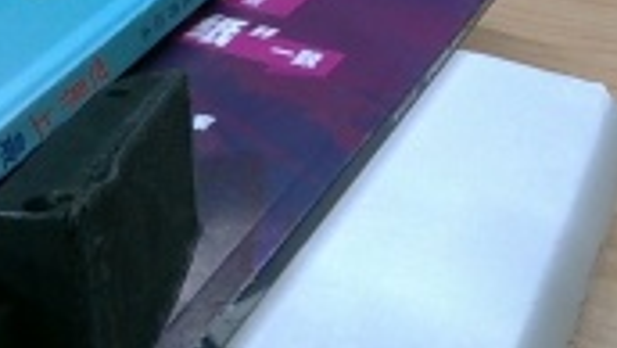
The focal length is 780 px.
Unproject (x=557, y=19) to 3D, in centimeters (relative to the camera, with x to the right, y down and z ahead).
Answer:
(8.9, -5.5, 26.7)

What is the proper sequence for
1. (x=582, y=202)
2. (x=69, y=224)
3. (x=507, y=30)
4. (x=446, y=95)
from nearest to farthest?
(x=69, y=224), (x=582, y=202), (x=446, y=95), (x=507, y=30)

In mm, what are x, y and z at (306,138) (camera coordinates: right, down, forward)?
(0, -8, 168)

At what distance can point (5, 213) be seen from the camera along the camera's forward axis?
0.229 ft

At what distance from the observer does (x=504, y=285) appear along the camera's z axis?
147 mm

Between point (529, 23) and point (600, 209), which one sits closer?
point (600, 209)

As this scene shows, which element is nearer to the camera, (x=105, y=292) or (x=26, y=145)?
(x=105, y=292)

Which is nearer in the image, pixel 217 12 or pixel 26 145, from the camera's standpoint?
pixel 26 145

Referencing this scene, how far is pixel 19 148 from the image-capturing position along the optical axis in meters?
0.159

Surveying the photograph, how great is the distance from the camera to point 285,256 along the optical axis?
5.95 inches

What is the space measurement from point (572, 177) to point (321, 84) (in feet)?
0.197

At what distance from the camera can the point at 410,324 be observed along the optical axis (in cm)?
14.3

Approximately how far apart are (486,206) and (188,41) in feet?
0.279

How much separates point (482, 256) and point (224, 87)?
0.070 metres

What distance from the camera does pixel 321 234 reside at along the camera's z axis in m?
0.158

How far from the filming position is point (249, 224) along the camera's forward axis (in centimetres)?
15.3

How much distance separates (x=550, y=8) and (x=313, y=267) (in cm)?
16.6

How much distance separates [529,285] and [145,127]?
0.295ft

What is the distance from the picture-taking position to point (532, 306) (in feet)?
0.474

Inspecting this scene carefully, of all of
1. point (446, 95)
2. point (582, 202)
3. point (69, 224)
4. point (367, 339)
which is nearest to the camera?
point (69, 224)

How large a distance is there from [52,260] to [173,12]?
128mm

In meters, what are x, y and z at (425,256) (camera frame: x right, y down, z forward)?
(0.023, 0.016, 0.153)

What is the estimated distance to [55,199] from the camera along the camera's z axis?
72 mm
